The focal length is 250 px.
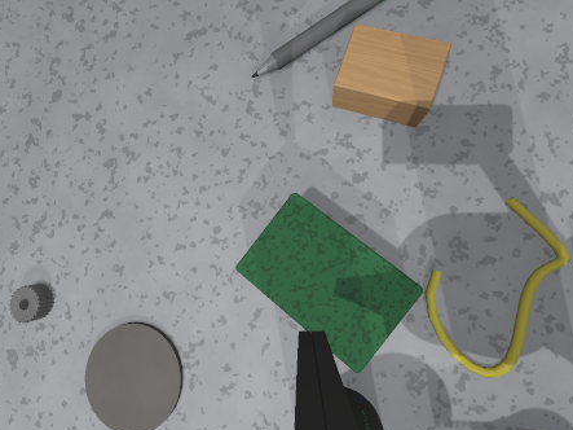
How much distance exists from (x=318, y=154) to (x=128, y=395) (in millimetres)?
263

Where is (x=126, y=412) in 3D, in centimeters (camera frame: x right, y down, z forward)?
(-13.6, 16.8, 21.3)

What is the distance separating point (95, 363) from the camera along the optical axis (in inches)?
8.76

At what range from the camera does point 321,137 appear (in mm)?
215

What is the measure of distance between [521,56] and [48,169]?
1.447 ft

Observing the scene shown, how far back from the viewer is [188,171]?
0.232 meters

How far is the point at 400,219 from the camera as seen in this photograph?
198 millimetres

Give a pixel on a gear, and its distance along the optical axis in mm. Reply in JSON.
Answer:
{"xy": [31, 302], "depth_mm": 229}

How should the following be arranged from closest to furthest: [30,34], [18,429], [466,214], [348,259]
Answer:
1. [348,259]
2. [466,214]
3. [18,429]
4. [30,34]

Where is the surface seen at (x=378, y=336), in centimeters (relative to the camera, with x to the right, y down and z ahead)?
(6.1, 7.9, 16.0)

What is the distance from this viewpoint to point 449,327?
7.27 inches

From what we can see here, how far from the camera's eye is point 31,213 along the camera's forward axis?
10.01 inches

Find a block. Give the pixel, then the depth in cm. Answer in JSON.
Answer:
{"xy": [389, 74], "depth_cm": 17.9}

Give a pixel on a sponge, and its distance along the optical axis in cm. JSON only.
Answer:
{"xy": [329, 281], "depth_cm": 16.9}

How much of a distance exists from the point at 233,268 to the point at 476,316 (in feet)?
0.635

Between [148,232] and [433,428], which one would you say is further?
[148,232]

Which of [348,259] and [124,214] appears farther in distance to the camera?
[124,214]

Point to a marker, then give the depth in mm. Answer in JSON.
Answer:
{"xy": [327, 26], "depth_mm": 211}

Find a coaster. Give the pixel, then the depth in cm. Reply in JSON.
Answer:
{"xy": [133, 378], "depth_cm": 21.5}

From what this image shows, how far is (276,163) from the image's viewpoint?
21.9cm

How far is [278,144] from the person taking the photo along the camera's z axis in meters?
0.221

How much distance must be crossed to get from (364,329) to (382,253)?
63 millimetres
